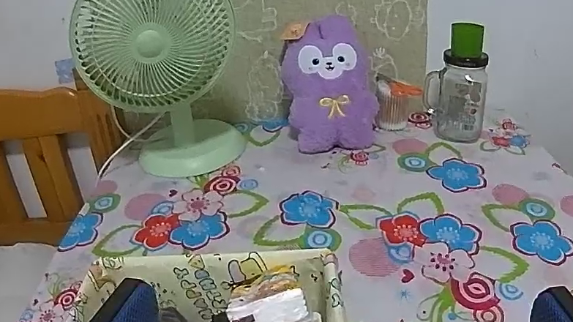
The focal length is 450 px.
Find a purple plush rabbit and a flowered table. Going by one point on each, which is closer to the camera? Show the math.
Purple plush rabbit: pixel (329, 86), depth ≈ 67.3 cm
Flowered table: pixel (482, 227), depth ≈ 51.2 cm
Compare the depths: 51.2 < 67.3
Closer: flowered table
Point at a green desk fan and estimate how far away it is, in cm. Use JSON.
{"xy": [162, 53], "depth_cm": 50.7}
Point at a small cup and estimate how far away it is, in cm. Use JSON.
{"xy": [393, 107], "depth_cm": 74.1}
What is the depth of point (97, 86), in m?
0.52
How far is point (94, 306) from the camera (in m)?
0.29
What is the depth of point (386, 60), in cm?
79.0
